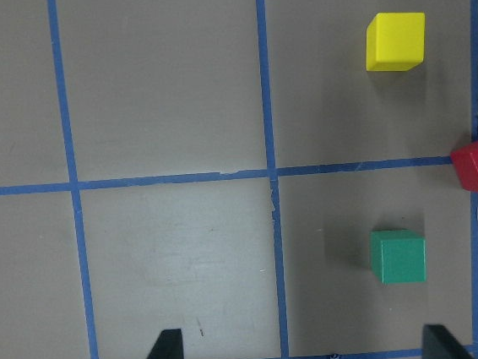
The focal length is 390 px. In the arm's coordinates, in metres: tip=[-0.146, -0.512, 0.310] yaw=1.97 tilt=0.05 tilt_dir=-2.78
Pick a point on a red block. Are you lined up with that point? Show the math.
Red block: pixel (474, 163)
Spot straight below the gripper: (281, 225)
Offset right in the image ≈ 0.206 m
Offset up in the image ≈ 0.069 m
Image right, in the arm's axes = (cos(yaw), sin(yaw)) = (cos(1.97), sin(1.97)) = (-0.389, 0.921)
Image up, in the arm's axes = (-sin(yaw), cos(yaw)) = (-0.921, -0.389)
Move = offset right × image right + offset up × image up = 0.206 × (-0.389, 0.921) + 0.069 × (-0.921, -0.389) = (-0.144, 0.163) m
Goal = tip + move = (-0.146, -0.512) + (-0.144, 0.163) = (-0.290, -0.349) m
Length of the move = √((-0.144)² + 0.163²) = 0.217 m
Lined up (within 0.02 m)? 0.217 ≥ 0.02, so no
